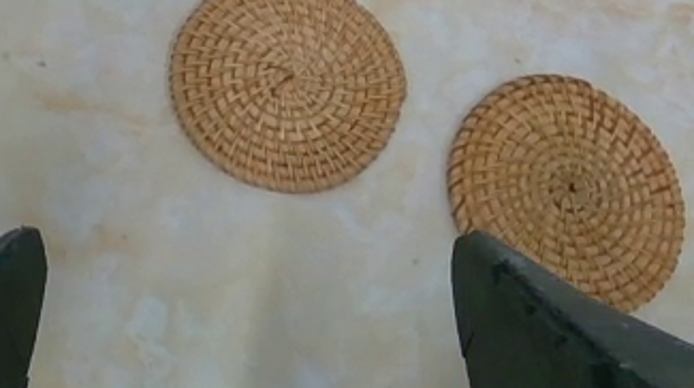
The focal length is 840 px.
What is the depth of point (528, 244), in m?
0.340
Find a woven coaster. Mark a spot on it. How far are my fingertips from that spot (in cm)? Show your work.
Where the fingertips would meet: pixel (249, 253), depth ~ 14.9 cm
Woven coaster: pixel (562, 175), depth ~ 35.5 cm
Ahead = object depth - fingertip depth = 35.5 - 14.9 = 20.6 cm
Right of the fingertips ~ 13.5 cm
Down from the fingertips ~ -0.7 cm
Distance = sqrt(ahead**2 + right**2 + down**2) = sqrt(20.6**2 + 13.5**2 + (-0.7)**2) = 24.6 cm
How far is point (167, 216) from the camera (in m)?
0.323
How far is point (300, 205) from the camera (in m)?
0.334
